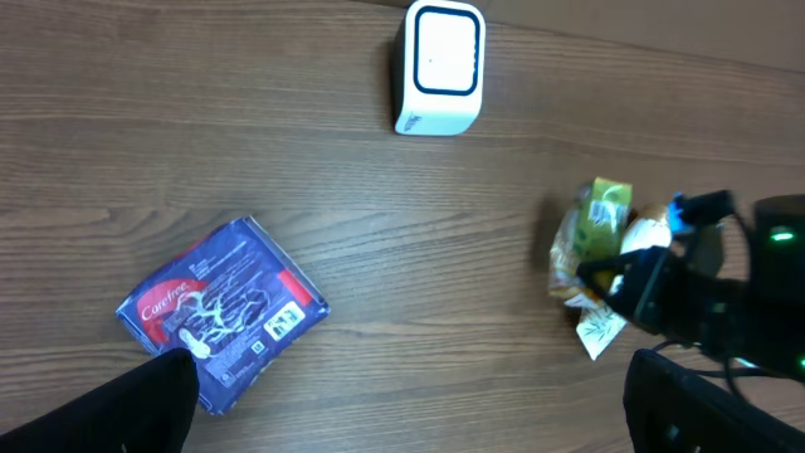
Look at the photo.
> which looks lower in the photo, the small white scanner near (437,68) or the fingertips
the fingertips
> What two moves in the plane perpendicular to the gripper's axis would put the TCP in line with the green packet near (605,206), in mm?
right: 209 mm, down: 95 mm
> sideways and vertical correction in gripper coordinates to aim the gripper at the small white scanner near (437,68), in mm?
right: 33 mm, up: 34 mm
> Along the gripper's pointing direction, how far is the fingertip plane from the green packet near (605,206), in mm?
320 mm
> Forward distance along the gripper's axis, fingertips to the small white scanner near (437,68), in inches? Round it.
15 in
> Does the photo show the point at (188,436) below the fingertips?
yes
